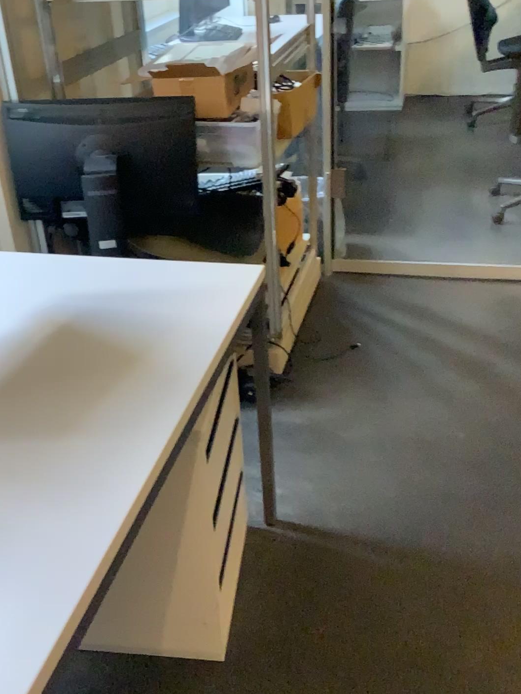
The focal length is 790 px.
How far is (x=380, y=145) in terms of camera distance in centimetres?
482

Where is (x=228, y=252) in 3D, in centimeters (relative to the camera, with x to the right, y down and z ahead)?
(-10, -31, 256)

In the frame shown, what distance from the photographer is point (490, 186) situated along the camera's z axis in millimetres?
4214

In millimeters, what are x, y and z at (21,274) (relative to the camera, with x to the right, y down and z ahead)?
(-533, -161, 1736)

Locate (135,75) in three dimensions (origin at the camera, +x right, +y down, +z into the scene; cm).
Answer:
(-42, -93, 264)

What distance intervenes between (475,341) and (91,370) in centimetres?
179

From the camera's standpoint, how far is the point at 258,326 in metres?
2.72

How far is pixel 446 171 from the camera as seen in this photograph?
174 inches

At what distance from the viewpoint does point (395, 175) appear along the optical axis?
4393 mm

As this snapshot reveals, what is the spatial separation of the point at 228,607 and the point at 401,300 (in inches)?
64.3

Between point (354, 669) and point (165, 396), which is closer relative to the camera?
point (165, 396)

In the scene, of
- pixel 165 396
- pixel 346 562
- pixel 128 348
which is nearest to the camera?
pixel 165 396

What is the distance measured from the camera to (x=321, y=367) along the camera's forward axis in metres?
2.74

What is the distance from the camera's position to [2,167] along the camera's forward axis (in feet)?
7.56

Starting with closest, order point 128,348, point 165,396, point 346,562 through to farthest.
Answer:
point 165,396
point 128,348
point 346,562

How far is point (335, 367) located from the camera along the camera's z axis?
274 centimetres

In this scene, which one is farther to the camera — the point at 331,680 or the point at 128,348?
the point at 331,680

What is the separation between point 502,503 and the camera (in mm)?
2089

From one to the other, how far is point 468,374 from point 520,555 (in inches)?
32.1

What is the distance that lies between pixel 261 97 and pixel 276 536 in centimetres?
127

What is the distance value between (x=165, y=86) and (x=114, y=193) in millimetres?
355

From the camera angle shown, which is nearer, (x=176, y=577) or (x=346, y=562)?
(x=176, y=577)

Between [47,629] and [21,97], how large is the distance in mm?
1925
